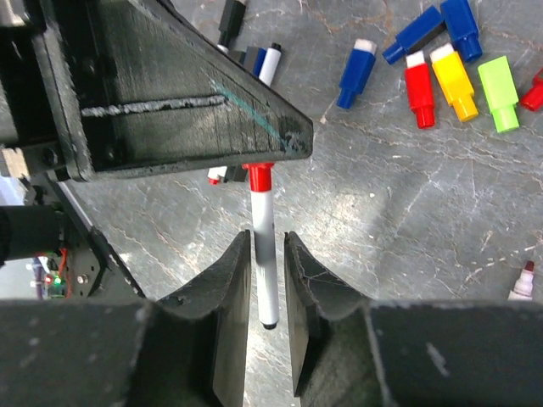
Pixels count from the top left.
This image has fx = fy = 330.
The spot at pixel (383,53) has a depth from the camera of 19 cm.
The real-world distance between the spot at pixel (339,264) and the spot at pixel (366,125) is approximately 9 cm.
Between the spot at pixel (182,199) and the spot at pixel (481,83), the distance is 24 cm.
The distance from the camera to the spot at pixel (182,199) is 30 cm.
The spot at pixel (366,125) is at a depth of 21 cm.
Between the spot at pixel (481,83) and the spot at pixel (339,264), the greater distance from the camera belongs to the spot at pixel (339,264).
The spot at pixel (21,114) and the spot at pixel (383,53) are 18 cm apart.
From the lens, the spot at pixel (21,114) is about 10 cm away.
